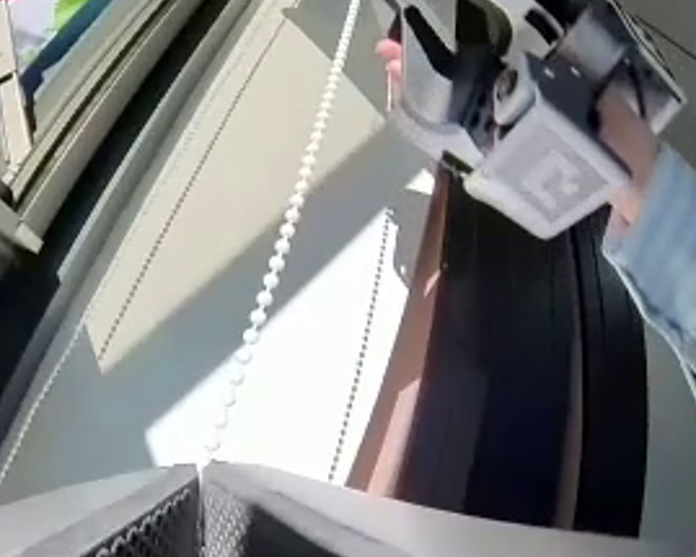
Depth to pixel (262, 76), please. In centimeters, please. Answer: 37.7 centimeters
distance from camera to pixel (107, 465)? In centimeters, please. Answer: 22.6 centimeters
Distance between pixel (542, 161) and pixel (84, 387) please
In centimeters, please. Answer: 32.3 centimeters
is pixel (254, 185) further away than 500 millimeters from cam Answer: no
